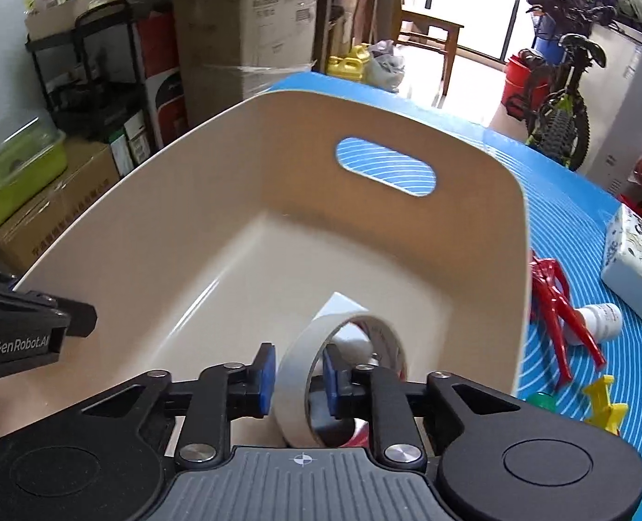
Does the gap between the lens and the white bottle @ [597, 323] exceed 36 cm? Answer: No
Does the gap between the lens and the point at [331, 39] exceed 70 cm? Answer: Yes
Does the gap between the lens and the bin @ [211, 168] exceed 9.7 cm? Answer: Yes
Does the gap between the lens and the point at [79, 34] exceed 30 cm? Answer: Yes
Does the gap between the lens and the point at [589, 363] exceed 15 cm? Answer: Yes
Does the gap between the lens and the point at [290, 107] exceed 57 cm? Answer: No
